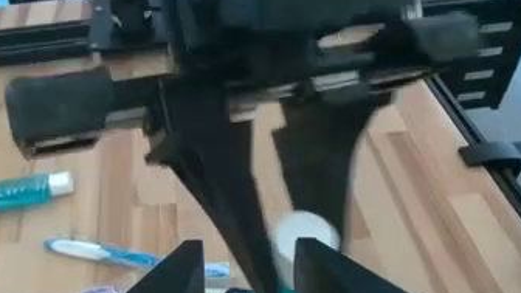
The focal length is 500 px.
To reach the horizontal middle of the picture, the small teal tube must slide right.
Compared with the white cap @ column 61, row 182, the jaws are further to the right in the image.
